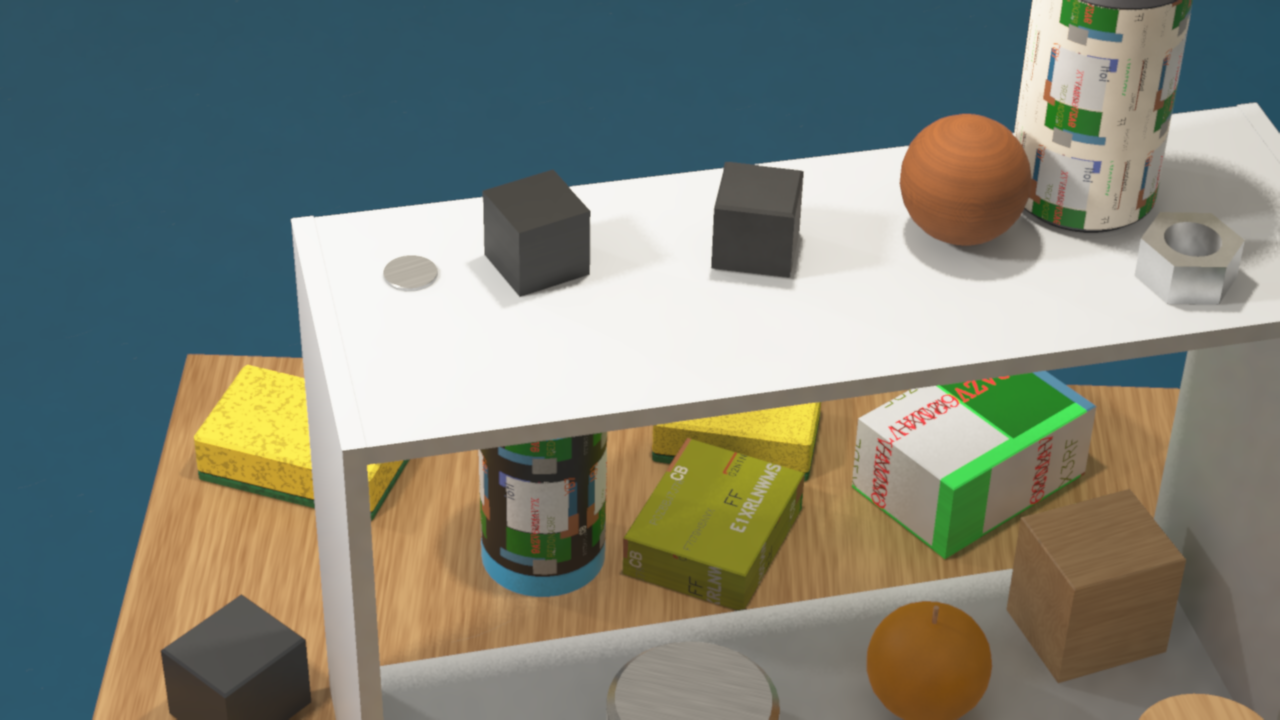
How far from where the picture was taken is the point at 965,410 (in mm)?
1415

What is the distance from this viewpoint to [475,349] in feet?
3.483

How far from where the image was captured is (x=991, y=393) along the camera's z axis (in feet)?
4.681

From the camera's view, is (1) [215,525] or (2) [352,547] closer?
(2) [352,547]

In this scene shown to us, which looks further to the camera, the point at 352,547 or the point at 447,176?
the point at 447,176

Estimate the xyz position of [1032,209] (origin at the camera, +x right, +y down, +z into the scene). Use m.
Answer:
(0.173, -0.066, 1.134)

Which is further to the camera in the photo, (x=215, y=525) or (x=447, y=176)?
(x=447, y=176)

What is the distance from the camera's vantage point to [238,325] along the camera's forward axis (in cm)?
255.7

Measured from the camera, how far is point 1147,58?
1072 mm

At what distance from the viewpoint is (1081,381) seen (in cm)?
251.7

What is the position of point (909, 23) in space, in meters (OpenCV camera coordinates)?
(0.316, -0.395, 3.016)

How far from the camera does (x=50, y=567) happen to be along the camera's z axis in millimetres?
2288

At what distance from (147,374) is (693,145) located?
0.672 m

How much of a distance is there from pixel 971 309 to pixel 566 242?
0.174m

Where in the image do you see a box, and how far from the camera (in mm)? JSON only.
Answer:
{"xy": [713, 524], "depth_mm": 1376}

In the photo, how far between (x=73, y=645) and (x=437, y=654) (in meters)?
0.963

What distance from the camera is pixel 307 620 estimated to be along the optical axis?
135.4 cm

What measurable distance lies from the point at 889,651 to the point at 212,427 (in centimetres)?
40.6
